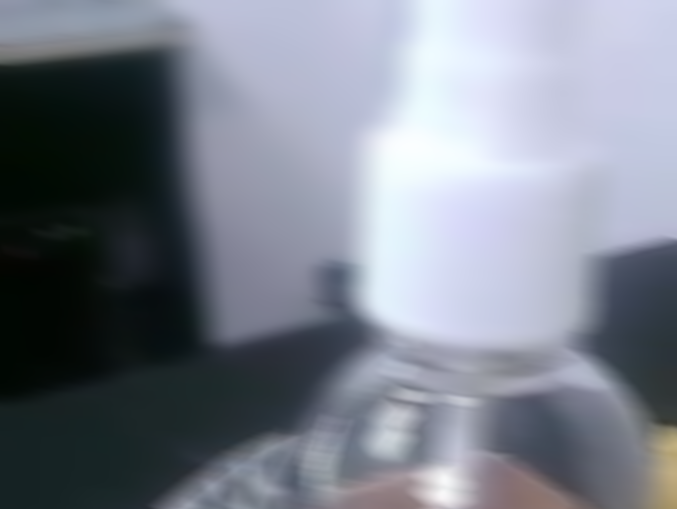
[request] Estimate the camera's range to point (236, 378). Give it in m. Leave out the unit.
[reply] 0.50
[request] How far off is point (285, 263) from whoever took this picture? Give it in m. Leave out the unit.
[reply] 1.92
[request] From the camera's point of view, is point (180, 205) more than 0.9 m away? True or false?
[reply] true
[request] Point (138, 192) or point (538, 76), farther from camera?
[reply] point (138, 192)
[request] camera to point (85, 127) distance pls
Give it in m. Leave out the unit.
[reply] 1.75
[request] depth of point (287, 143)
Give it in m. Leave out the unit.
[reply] 1.84
